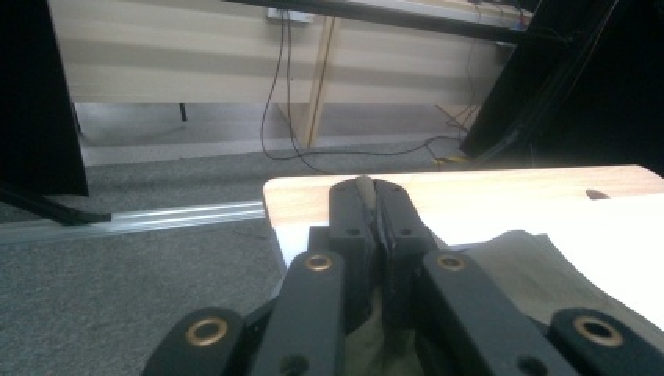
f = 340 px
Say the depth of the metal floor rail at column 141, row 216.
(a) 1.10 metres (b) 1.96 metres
(a) 1.10 metres
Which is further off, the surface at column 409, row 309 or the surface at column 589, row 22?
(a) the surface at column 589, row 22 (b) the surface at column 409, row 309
(a) the surface at column 589, row 22
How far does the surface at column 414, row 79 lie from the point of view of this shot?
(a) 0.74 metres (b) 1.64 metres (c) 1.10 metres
(b) 1.64 metres
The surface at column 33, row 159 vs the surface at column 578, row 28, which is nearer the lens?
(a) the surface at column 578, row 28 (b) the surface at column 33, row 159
(b) the surface at column 33, row 159
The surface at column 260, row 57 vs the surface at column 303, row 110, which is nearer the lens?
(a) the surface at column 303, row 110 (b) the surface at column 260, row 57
(b) the surface at column 260, row 57
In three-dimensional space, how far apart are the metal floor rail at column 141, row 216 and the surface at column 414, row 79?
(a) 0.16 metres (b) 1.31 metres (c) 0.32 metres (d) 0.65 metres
(b) 1.31 metres
